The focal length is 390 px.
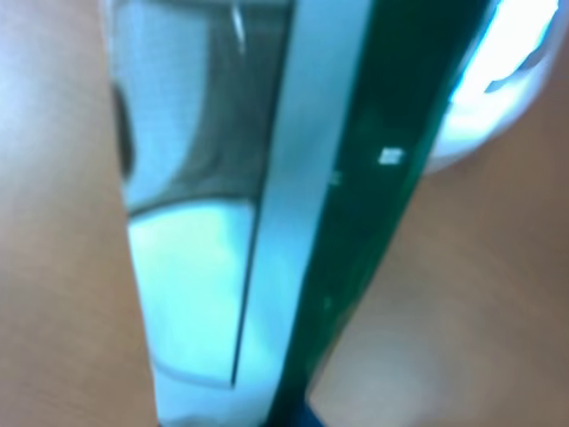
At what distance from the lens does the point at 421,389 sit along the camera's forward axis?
0.884 feet

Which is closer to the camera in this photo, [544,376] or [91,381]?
[91,381]

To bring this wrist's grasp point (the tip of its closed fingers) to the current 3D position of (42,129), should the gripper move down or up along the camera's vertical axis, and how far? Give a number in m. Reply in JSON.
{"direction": "up", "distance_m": 0.084}

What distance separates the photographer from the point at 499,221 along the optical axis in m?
0.29

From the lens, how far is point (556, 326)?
0.991 feet

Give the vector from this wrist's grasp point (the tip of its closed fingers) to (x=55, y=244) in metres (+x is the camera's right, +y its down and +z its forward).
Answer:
(-0.123, -0.016, 0.116)

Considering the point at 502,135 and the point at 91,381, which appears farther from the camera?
the point at 502,135

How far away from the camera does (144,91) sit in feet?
0.74

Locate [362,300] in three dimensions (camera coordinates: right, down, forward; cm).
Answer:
(5.0, 5.8, 26.1)

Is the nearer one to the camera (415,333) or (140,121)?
(140,121)

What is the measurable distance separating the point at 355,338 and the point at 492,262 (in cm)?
11.6

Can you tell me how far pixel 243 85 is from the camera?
23.8 cm

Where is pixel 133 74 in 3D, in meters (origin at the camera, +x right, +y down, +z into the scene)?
(-0.092, -0.085, 0.226)

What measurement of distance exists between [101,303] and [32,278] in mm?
41

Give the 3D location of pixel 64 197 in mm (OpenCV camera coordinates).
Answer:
(-129, -9, 213)

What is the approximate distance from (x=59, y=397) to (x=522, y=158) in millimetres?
349

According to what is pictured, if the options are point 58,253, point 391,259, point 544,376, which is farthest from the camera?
point 544,376

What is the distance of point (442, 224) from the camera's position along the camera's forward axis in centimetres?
28.0

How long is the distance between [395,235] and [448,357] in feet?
0.30

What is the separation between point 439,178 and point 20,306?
28.0 cm

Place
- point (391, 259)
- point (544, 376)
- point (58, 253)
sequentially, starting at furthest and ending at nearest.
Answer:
point (544, 376) > point (391, 259) > point (58, 253)

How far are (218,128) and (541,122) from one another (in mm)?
243

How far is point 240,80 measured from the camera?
238mm

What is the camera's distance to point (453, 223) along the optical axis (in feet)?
0.93

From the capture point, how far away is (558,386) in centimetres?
30.0

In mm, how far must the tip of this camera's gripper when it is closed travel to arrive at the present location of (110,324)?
156

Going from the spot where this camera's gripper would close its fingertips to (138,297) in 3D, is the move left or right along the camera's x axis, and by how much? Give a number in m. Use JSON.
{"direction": "left", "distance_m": 0.077}
